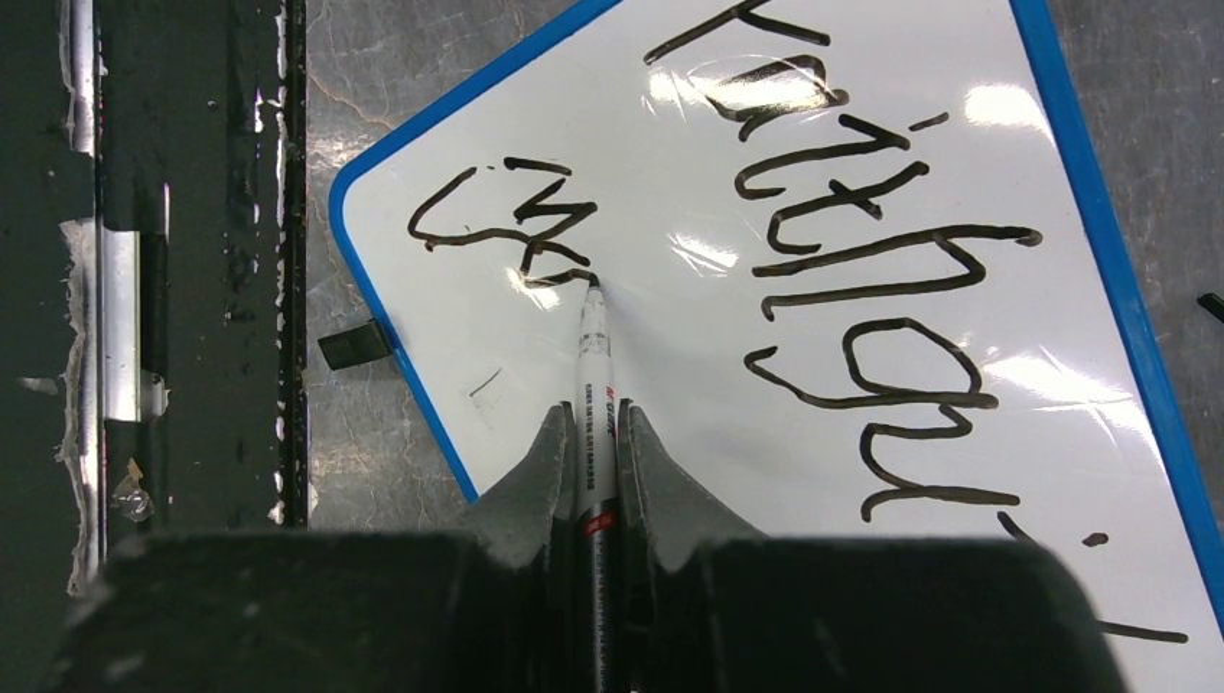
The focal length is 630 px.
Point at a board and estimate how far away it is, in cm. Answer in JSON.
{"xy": [804, 166], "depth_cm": 15.9}
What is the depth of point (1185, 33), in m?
0.363
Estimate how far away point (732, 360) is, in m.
0.182
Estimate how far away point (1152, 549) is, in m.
0.156
